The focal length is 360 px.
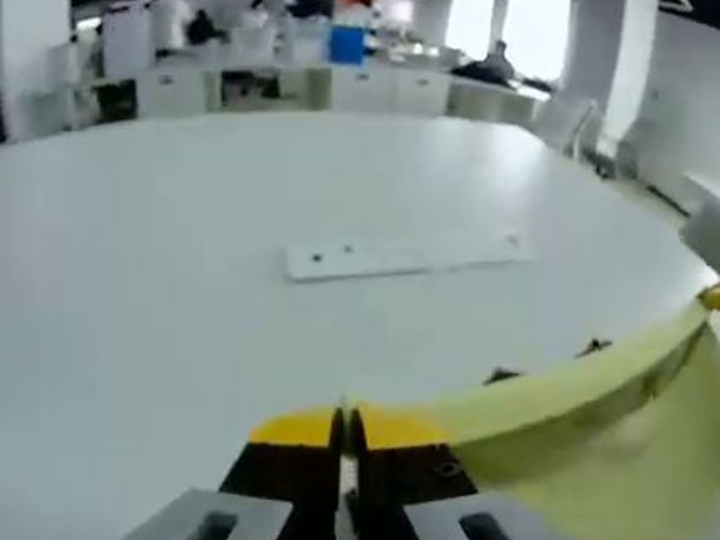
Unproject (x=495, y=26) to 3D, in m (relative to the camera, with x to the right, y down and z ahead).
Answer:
(2.275, -3.939, 4.547)

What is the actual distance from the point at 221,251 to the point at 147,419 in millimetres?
179

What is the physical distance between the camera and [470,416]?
131mm

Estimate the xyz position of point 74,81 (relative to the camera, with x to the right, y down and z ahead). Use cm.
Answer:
(-170.1, -112.0, 140.4)

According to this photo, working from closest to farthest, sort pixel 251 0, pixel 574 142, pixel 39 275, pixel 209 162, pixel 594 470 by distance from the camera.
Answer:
1. pixel 594 470
2. pixel 39 275
3. pixel 209 162
4. pixel 574 142
5. pixel 251 0

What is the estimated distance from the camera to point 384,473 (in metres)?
0.08

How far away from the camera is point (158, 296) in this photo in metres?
0.26

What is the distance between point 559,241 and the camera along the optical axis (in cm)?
41.2

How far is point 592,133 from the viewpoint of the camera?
9.541ft

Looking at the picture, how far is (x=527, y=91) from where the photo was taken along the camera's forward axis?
238.2 centimetres

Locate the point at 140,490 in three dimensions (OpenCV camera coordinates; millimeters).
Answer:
(-115, 120, 138)

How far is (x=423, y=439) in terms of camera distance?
91mm

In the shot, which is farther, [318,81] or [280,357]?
[318,81]

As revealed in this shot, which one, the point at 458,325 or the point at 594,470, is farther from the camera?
the point at 458,325

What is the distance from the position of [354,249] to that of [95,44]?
239.6 cm

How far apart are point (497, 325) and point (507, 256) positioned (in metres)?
0.12

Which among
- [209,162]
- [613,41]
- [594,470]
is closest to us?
[594,470]

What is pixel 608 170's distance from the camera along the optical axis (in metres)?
2.73

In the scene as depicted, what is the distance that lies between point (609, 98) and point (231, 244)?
4.38 metres

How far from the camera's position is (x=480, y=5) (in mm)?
4546

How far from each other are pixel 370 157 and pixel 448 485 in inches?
21.13

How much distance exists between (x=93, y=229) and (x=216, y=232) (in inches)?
6.12
